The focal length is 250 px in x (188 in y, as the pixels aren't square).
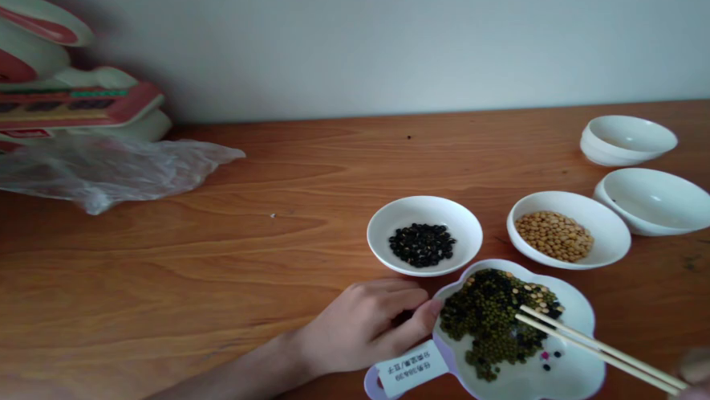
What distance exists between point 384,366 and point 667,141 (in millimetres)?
515

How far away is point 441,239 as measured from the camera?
0.28m

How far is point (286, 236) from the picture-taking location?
338mm

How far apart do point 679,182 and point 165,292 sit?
61.2cm

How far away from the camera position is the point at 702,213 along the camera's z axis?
194 millimetres

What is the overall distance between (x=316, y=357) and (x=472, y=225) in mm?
204

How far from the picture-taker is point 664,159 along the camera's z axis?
0.31 m

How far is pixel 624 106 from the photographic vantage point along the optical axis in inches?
17.07

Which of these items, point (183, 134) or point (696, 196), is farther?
point (183, 134)

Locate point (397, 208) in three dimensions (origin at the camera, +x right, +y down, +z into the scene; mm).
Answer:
(48, 13, 276)

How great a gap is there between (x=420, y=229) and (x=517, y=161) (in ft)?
0.78

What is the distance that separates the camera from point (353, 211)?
0.35 meters

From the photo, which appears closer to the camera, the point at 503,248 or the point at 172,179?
the point at 503,248

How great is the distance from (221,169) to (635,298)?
589 millimetres

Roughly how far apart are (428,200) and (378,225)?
66mm

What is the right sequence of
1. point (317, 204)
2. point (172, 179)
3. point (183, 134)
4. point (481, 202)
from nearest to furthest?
point (481, 202), point (317, 204), point (172, 179), point (183, 134)

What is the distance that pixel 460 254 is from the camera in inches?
9.88

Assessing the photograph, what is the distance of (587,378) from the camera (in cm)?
14.4

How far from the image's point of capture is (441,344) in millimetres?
179

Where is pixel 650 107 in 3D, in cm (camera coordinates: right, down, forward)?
(61.2, -26.2, 41.9)

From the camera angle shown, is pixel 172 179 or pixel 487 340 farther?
pixel 172 179

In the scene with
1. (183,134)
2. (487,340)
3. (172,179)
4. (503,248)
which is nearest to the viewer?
(487,340)

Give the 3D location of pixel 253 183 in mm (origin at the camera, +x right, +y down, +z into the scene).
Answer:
(-146, -30, 422)
